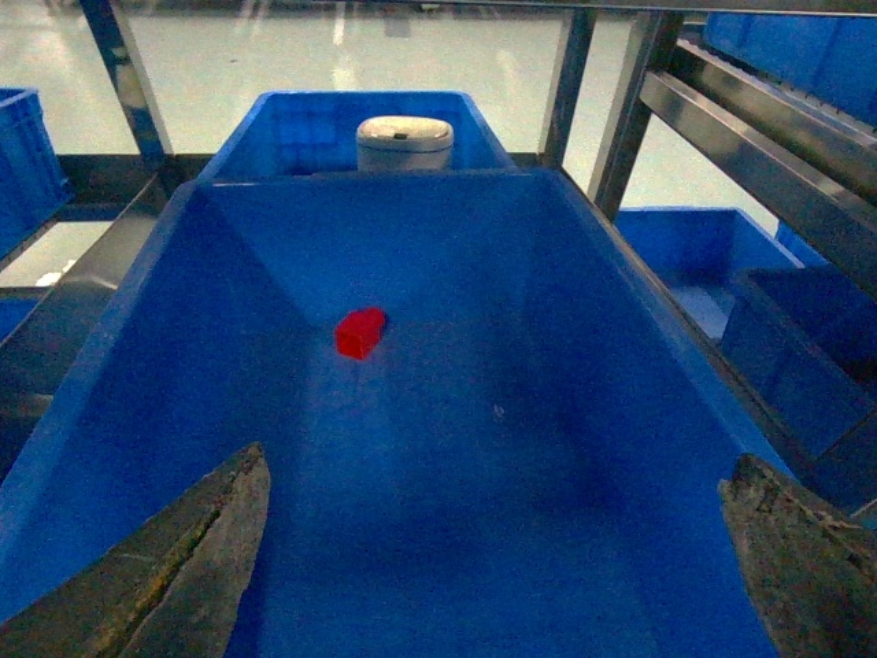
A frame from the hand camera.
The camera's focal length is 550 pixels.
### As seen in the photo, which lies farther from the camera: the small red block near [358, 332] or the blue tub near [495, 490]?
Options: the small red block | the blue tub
the small red block

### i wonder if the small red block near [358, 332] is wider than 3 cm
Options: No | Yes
Yes

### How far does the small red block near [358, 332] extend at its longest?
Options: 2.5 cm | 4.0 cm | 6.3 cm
6.3 cm

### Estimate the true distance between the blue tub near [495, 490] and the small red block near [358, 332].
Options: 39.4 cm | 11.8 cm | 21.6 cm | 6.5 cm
21.6 cm

